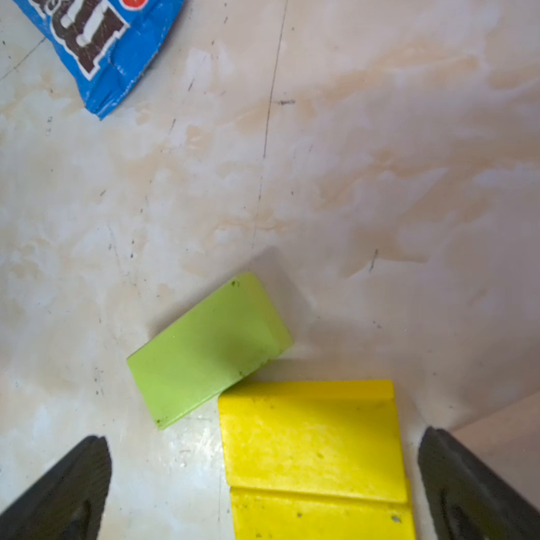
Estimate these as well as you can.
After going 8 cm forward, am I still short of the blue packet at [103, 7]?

Yes.

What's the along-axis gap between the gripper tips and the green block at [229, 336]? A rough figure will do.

Approximately 0.04 m.

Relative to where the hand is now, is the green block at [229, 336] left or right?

Confirmed: left.

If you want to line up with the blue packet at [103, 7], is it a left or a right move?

Hmm, left.

